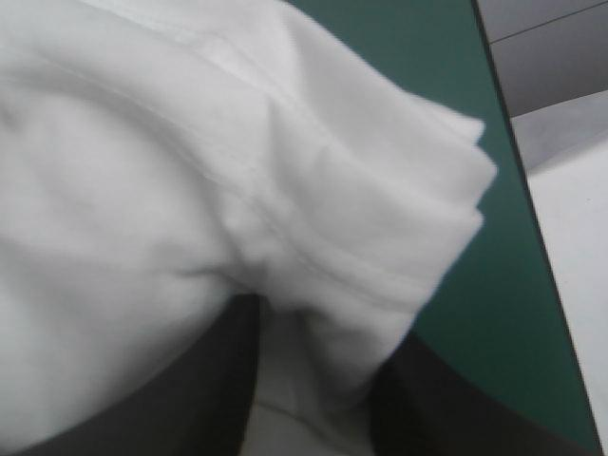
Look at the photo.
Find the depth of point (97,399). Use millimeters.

Roughly 111 millimetres from the viewpoint.

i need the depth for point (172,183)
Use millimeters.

The camera is 111 millimetres from point (172,183).

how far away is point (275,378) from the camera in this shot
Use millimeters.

I'd say 117 millimetres.

